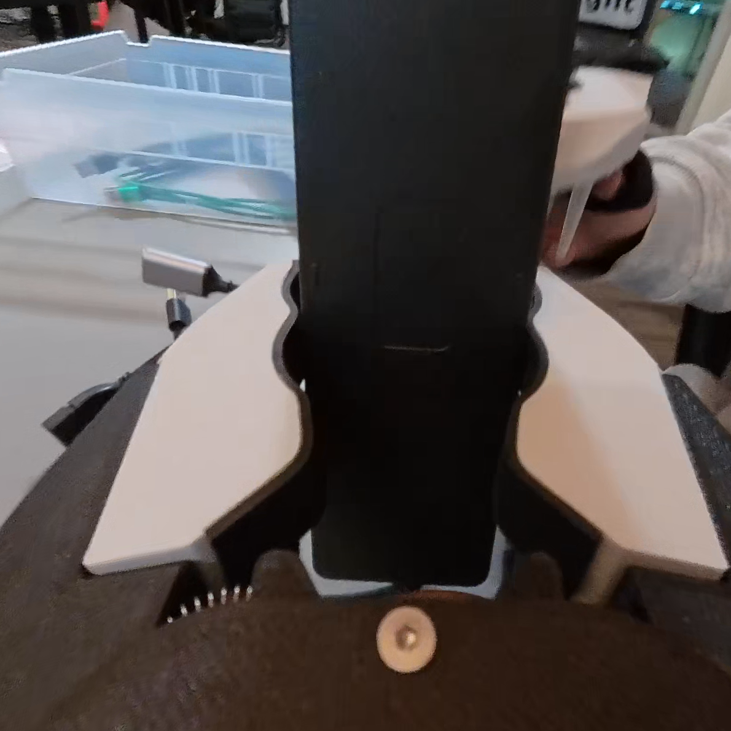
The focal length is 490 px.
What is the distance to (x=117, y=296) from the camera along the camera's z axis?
0.322 meters

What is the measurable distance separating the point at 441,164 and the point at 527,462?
5.1 cm

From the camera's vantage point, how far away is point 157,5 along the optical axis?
326.3 cm

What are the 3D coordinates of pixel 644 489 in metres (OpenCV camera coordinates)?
(0.040, 0.017, 0.069)

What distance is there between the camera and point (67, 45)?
1.392 feet

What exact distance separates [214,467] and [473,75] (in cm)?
7.3

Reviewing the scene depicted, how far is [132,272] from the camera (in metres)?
0.344

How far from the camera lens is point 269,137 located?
0.349 m

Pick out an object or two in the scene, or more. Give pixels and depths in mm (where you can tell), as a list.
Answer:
- long black usb hub [437, 31]: 71 mm
- clear bin [132, 122]
- small black plug [176, 313]
- grey adapter [179, 274]: 227 mm

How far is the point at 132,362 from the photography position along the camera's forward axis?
278 mm

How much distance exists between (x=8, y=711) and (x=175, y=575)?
1.7 cm

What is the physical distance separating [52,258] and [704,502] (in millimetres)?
393

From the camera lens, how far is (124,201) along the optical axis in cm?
41.0

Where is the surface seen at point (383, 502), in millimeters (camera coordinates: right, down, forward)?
(5, 31, 122)

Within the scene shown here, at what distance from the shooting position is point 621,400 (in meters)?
0.082
